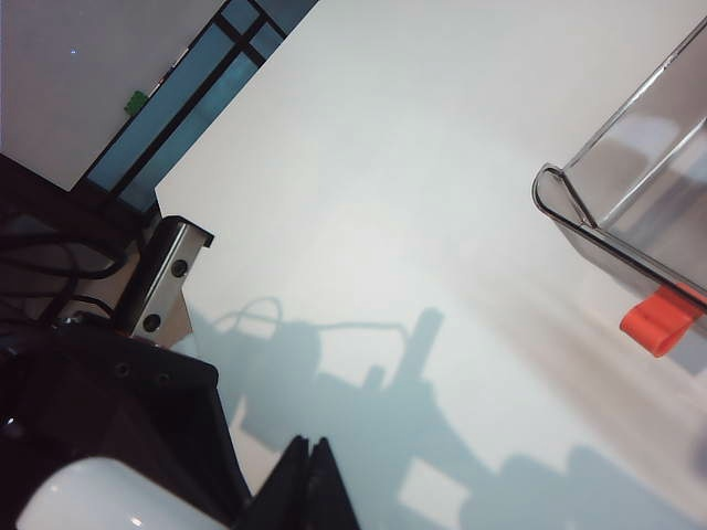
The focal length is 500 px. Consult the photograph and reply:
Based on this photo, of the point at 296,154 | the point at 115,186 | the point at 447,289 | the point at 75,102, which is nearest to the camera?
the point at 447,289

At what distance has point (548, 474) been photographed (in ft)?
0.769

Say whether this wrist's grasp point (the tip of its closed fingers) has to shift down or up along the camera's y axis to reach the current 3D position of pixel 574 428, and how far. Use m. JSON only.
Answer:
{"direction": "down", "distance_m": 0.041}

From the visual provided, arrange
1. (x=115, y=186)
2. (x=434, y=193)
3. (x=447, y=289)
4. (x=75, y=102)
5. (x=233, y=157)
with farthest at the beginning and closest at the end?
(x=115, y=186), (x=75, y=102), (x=233, y=157), (x=434, y=193), (x=447, y=289)

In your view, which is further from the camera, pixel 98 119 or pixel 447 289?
pixel 98 119

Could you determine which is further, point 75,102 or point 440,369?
point 75,102

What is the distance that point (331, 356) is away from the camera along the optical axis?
0.359 metres

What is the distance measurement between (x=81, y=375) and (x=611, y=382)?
8.64 inches

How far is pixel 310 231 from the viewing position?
454mm

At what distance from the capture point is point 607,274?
263 millimetres

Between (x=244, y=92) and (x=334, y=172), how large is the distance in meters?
0.333

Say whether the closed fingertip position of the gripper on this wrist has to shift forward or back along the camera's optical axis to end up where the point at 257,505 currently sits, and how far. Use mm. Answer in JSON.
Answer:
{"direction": "back", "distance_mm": 17}

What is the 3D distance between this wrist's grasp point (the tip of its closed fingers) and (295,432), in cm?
26.4

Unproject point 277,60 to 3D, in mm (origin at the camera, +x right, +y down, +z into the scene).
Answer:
(-115, -287, 711)

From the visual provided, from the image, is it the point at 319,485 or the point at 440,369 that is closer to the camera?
the point at 319,485

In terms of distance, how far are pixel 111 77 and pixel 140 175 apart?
0.440 metres

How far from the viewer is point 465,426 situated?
271mm

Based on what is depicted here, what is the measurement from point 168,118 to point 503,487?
2424 mm

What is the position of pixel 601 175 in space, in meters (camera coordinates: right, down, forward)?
(0.097, -0.036, 0.203)

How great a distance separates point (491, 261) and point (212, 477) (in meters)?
0.219

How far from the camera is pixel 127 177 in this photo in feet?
7.622

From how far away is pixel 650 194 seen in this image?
0.271 m

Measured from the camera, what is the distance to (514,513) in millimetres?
235

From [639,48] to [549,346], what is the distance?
20.8 cm

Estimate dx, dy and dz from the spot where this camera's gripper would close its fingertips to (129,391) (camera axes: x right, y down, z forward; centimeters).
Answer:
(-5.7, 0.0, 5.0)

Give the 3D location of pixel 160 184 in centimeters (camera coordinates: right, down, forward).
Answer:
(-30.0, -11.8, 76.0)

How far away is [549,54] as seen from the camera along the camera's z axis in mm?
373
